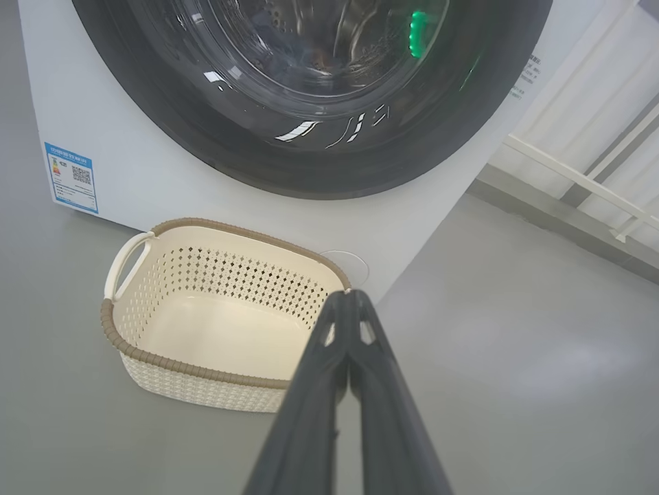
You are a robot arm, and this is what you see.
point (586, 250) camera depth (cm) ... 136.4
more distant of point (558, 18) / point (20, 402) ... point (20, 402)
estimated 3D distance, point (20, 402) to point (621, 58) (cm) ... 171.0
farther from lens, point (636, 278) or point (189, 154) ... point (636, 278)
